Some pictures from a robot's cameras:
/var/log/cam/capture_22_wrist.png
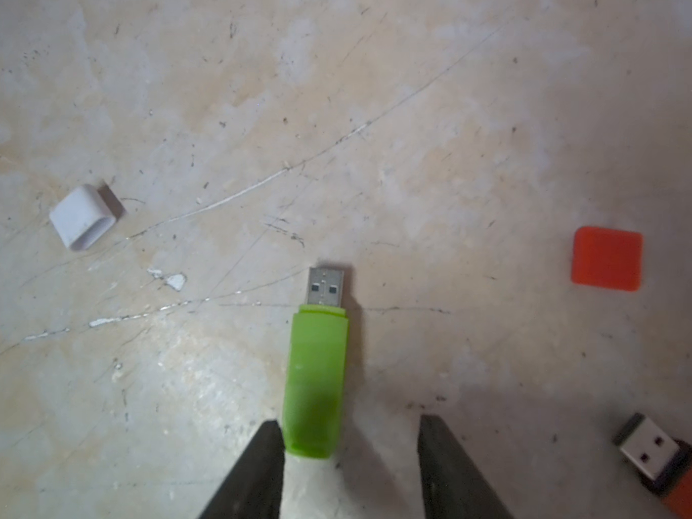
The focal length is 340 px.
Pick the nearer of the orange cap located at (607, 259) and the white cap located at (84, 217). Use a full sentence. Comparing the orange cap located at (607, 259) with the white cap located at (84, 217), the nearer to the camera is the orange cap.
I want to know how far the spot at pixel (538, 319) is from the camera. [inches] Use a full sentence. Measured from the camera, the spot at pixel (538, 319) is 4.4 inches away.
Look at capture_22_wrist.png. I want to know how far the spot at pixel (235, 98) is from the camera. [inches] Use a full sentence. Relative to the camera, the spot at pixel (235, 98) sits at a depth of 5.2 inches.
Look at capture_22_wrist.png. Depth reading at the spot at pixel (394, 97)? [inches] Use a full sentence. From the lens, the spot at pixel (394, 97) is about 4.9 inches away.
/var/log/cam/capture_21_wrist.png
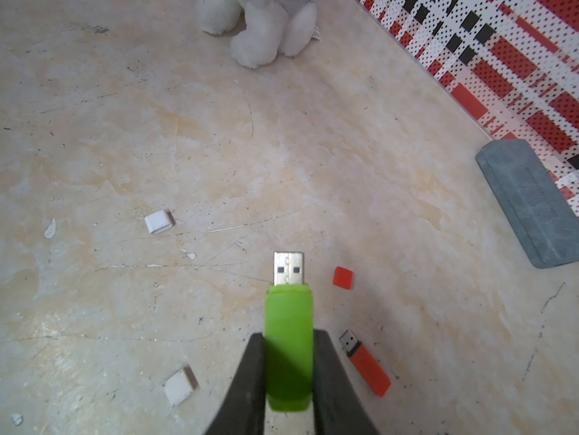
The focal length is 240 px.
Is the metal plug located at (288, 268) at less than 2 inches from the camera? No.
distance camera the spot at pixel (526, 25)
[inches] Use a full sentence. Measured from the camera, the spot at pixel (526, 25) is 13.5 inches away.
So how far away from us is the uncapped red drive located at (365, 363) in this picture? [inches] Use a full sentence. Seen from the camera, the uncapped red drive located at (365, 363) lies at a depth of 8.5 inches.
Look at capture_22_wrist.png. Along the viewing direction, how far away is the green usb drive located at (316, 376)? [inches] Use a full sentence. In camera coordinates, the green usb drive located at (316, 376) has a depth of 4.4 inches.
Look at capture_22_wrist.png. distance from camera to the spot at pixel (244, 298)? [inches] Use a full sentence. The range from the camera to the spot at pixel (244, 298) is 4.9 inches.
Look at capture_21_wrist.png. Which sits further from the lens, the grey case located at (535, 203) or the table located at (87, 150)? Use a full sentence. Of the table located at (87, 150) and the grey case located at (535, 203), the more remote from the camera is the grey case.
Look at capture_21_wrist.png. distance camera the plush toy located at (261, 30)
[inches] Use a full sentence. In camera coordinates, the plush toy located at (261, 30) has a depth of 11.7 inches.
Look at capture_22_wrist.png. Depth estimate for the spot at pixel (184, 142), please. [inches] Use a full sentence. The spot at pixel (184, 142) has a depth from the camera of 5.2 inches.
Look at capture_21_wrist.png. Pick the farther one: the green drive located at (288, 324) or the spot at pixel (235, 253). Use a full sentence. Between the green drive located at (288, 324) and the spot at pixel (235, 253), the object deeper in the scene is the spot at pixel (235, 253).
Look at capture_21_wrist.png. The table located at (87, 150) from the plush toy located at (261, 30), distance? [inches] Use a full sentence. In the real scene, the table located at (87, 150) and the plush toy located at (261, 30) are separated by 9.2 inches, point to point.
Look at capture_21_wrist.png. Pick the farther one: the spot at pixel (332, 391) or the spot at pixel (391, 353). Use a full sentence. Of the two, the spot at pixel (332, 391) and the spot at pixel (391, 353), the farther is the spot at pixel (391, 353).
